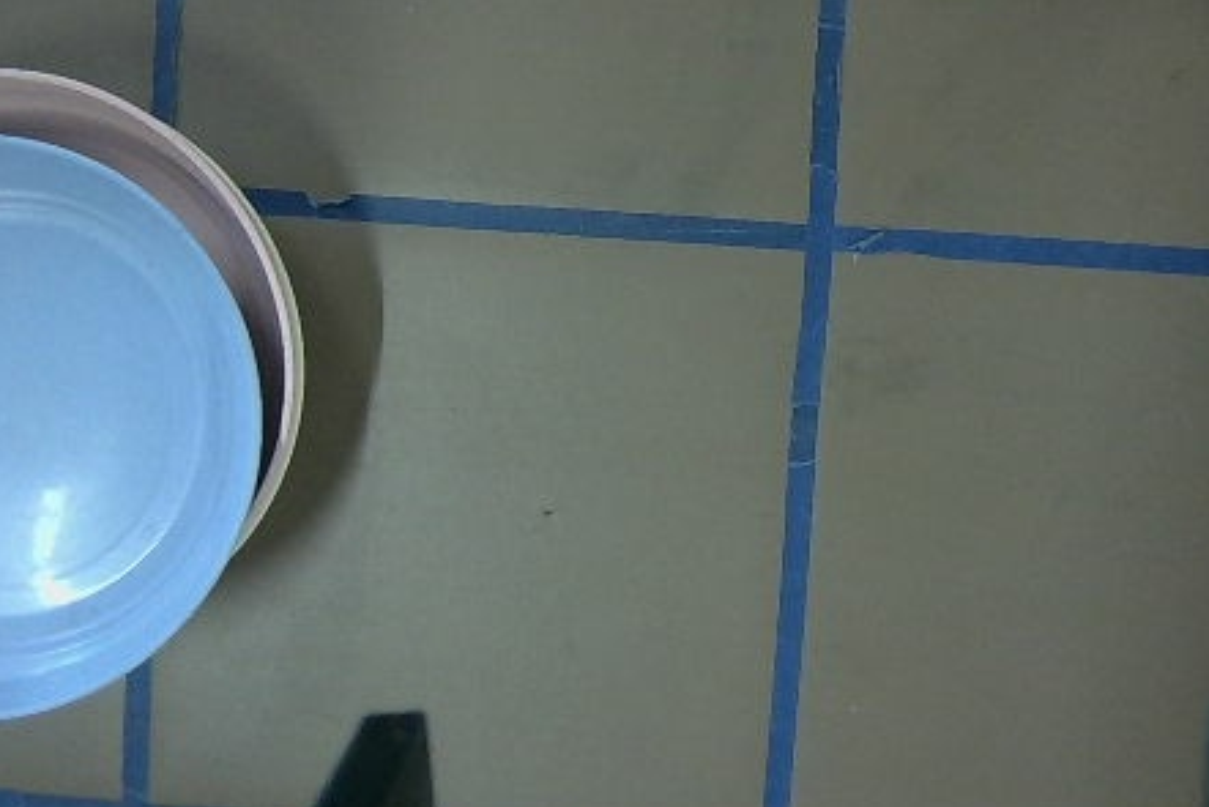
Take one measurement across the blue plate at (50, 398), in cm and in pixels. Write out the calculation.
Physical size ~ 19.5 cm
Opposite edges: (47, 146), (47, 707)
Apparent size = 707 - 146 = 561 px
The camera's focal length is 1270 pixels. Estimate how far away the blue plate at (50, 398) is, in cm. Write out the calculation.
Distance from the camera = focal length * physical size / apparent size = 1270 * 19.5 / 561 = 44.1 cm
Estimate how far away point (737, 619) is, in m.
0.475
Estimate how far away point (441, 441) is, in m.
0.478
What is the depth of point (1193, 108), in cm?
46.3
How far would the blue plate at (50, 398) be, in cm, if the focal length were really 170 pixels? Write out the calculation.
Distance from the camera = focal length * physical size / apparent size = 170 * 19.5 / 561 = 5.9 cm
